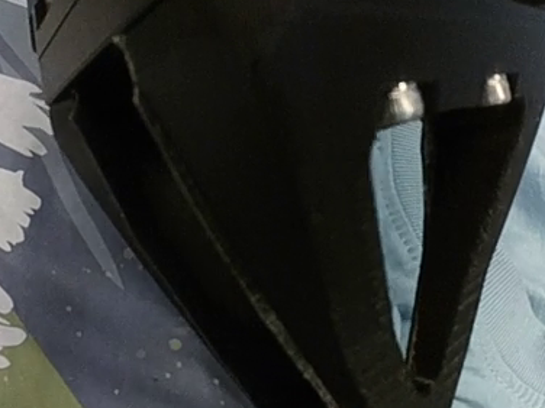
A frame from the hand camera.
What is the Euclidean distance between the spot at (434, 308) and the spot at (90, 387)? In inches, please. No need to be exact.
About 3 inches.
How much distance lies between the spot at (92, 271) and the spot at (23, 206), point to point? In inches, please. No need to be exact.
Straight line: 1 inch.
How far into the scene is the spot at (57, 310), counting from the camera? In inches, please. No need to be exact.
It's roughly 4 inches from the lens.
Depth of the spot at (134, 319) from the viewer? In inches, please. No need to be exact.
I'd estimate 4 inches.
is the spot at (92, 271) further away than 7.3 inches from cam
Yes or no?
no
Checking: how far is the spot at (434, 308) from my camera right now? In inches, please. No need to be exact.
I'd estimate 3 inches.
Estimate how far from the lens the spot at (23, 206) is. In inches, please. No need to be exact.
Approximately 5 inches.
